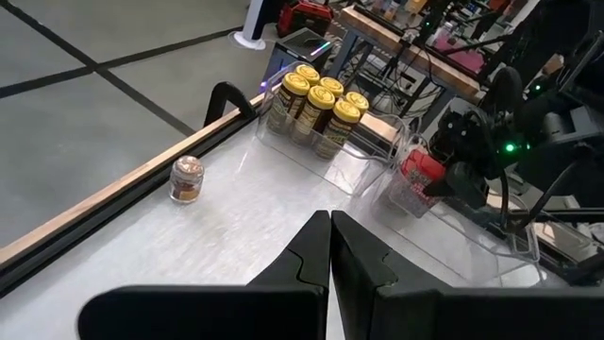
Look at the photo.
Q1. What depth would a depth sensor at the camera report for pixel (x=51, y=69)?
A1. The camera is separated from pixel (x=51, y=69) by 1680 mm.

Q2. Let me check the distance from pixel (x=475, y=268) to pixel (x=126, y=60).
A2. Taking depth into account, pixel (x=475, y=268) and pixel (x=126, y=60) are 2248 mm apart.

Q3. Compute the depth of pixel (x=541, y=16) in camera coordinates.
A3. From the viewpoint of this photo, pixel (x=541, y=16) is 481 mm away.

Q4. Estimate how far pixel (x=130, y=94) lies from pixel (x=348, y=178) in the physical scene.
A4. Pixel (x=348, y=178) and pixel (x=130, y=94) sit about 1694 mm from each other.

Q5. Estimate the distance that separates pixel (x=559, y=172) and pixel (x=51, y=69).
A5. The distance separating pixel (x=559, y=172) and pixel (x=51, y=69) is roughly 2231 mm.

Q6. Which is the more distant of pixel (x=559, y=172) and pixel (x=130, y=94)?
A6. When pixel (x=559, y=172) and pixel (x=130, y=94) are compared by camera distance, the farther is pixel (x=130, y=94).

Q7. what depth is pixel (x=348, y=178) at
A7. Relative to the camera, pixel (x=348, y=178) sits at a depth of 584 mm.

